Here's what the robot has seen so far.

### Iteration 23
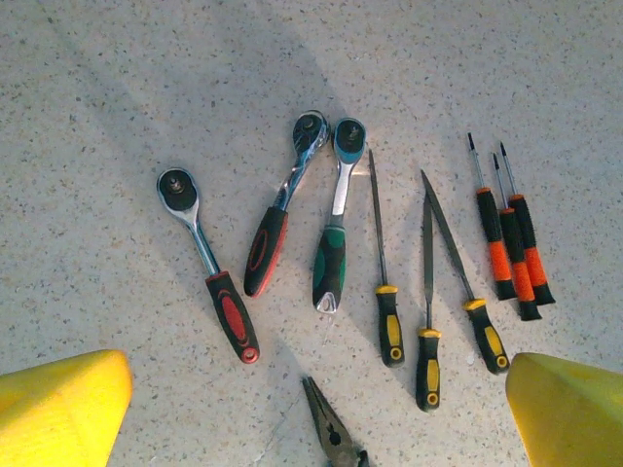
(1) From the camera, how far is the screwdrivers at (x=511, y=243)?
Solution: About 31.6 cm.
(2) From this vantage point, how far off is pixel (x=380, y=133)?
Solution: About 31.9 cm.
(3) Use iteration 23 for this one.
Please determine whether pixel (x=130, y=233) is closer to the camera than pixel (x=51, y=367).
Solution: Nope.
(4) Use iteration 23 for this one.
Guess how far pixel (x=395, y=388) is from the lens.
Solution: About 29.1 cm.

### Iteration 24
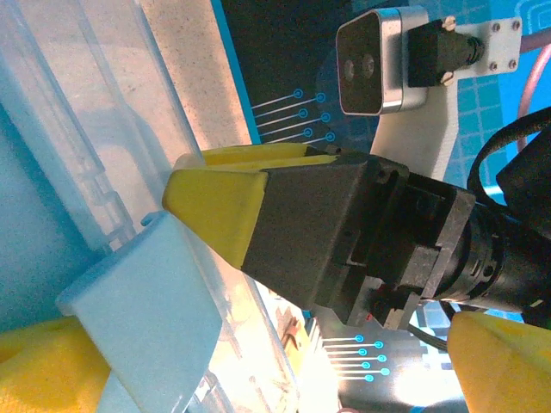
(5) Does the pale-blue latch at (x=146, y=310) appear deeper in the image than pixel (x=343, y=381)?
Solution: Nope.

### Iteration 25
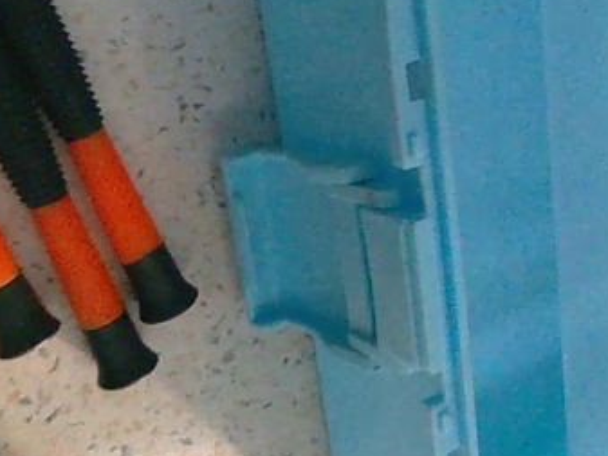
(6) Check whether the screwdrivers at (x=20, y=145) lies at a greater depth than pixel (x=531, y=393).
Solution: Nope.
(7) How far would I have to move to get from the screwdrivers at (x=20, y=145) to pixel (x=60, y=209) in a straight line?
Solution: About 1.7 cm.

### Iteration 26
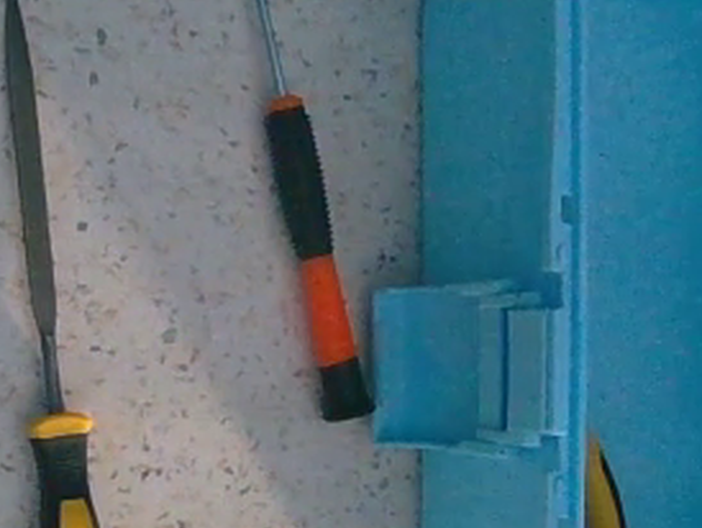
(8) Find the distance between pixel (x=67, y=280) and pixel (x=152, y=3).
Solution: About 8.1 cm.
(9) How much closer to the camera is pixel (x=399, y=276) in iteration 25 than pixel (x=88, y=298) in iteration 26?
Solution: 13.7 cm.
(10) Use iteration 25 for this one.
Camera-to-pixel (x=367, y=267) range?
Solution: About 13.8 cm.
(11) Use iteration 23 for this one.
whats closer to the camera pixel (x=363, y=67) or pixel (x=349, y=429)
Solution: Pixel (x=349, y=429).
